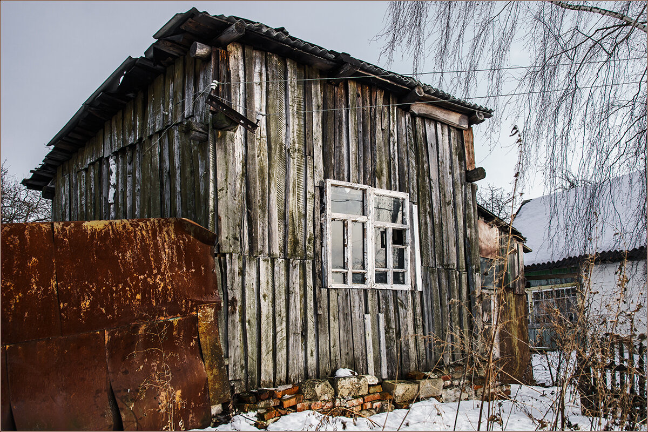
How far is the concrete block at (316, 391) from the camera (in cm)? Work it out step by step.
Endpoints: (300, 391), (334, 388)
True size ≈ 37.4 cm
Apparent size = √((334 - 300)² + (391 - 388)²) = 34 px
Focal length ≈ 480 px
Depth = focal length × true size / apparent size = 480 × 37.4 / 34 = 528.0 cm
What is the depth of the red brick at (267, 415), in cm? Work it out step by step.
Endpoints: (257, 418), (279, 412)
True size ≈ 22.5 cm
Apparent size = √((279 - 257)² + (418 - 412)²) = 23 px
Depth = focal length × true size / apparent size = 480 × 22.5 / 23 = 469.6 cm
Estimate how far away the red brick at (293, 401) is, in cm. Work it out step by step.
Endpoints: (280, 403), (303, 397)
True size ≈ 24.6 cm
Apparent size = √((303 - 280)² + (403 - 397)²) = 24 px
Depth = focal length × true size / apparent size = 480 × 24.6 / 24 = 492.0 cm
